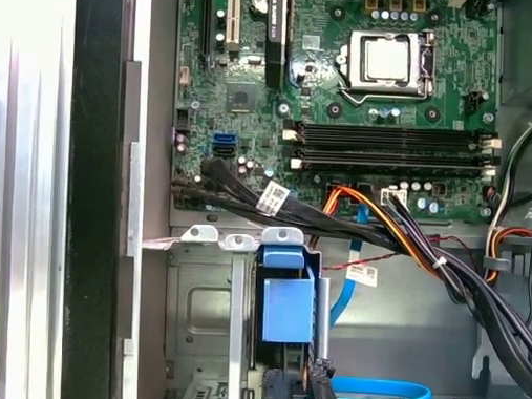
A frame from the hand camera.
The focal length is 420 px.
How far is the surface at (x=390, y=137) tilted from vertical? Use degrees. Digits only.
79

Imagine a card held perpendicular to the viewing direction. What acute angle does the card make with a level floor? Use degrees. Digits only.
4

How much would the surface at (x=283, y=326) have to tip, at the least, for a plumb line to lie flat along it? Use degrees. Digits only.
86

